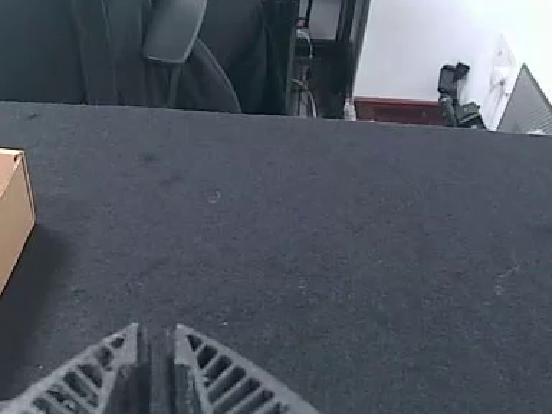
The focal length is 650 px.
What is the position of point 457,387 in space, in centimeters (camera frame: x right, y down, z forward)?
(7.9, 8.0, 29.8)

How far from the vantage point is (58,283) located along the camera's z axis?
32.6 cm

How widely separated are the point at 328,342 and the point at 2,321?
158 mm

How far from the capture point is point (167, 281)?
334mm

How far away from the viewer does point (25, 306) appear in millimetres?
312

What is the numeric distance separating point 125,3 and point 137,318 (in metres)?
0.56

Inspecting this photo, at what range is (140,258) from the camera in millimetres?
345

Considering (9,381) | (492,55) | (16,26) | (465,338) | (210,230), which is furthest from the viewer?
(492,55)

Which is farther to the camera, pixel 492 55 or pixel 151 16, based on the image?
pixel 492 55

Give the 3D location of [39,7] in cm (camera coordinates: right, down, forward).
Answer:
(-23.9, -20.2, 64.7)

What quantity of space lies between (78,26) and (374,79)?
1.17 meters

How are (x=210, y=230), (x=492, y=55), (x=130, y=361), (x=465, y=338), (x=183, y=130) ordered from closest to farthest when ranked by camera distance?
1. (x=130, y=361)
2. (x=465, y=338)
3. (x=210, y=230)
4. (x=183, y=130)
5. (x=492, y=55)

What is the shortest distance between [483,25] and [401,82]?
0.24m

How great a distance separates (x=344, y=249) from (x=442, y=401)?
9.9 centimetres

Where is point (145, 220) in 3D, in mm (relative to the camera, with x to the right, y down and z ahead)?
(-75, 8, 370)

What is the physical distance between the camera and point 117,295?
323 mm

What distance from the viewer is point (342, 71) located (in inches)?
70.09

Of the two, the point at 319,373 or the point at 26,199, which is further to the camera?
the point at 26,199

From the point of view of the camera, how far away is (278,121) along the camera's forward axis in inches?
18.14

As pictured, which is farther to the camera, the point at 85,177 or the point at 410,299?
the point at 85,177

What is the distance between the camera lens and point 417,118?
1.71m

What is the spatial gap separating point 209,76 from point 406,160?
2.082 feet

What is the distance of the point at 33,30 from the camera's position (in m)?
0.66
